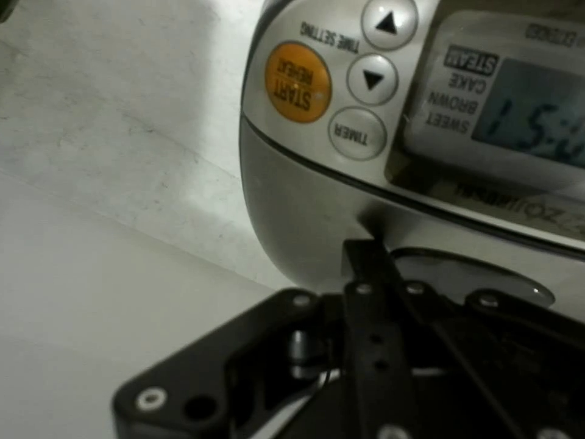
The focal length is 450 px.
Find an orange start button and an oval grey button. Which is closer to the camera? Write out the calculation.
Orange start button: at (298, 82), depth ≈ 14.4 cm
Oval grey button: at (472, 277), depth ≈ 16.5 cm
Depths: 14.4 < 16.5
Answer: orange start button
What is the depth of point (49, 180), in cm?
65.5
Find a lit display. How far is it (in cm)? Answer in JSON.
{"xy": [563, 116], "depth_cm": 12.3}
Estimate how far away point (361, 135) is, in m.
0.143
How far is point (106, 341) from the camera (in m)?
0.649
